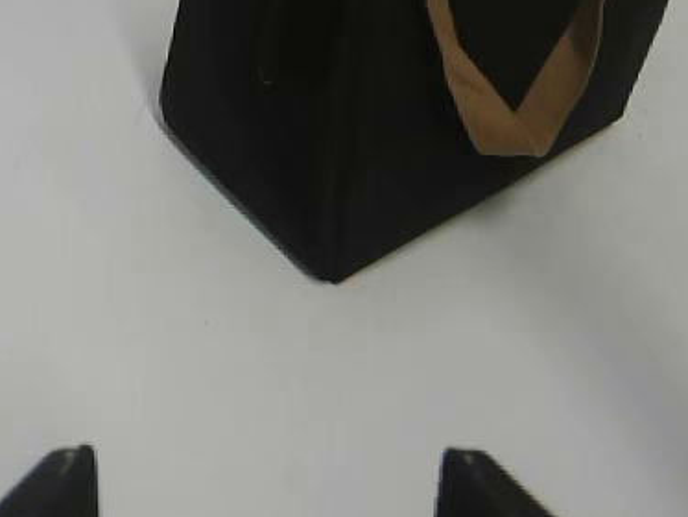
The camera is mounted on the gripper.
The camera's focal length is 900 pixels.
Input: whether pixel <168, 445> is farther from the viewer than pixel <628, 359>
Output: Nope.
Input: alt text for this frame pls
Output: A black bag with a brown strap sits on a white surface, with two dark gripper tips at the bottom edge.
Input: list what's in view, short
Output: black bag with a brown strap, white surface, gripper tips
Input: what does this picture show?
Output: It's a wrist-camera view of a black bag with a brown strap on a plain white surface, partly cut off at the top, with the gripper's dark fingertips at the bottom corners and center-right.
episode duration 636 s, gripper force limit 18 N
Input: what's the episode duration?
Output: 636 s
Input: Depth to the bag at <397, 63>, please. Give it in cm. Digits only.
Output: 40
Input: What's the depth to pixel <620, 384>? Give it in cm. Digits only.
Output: 44
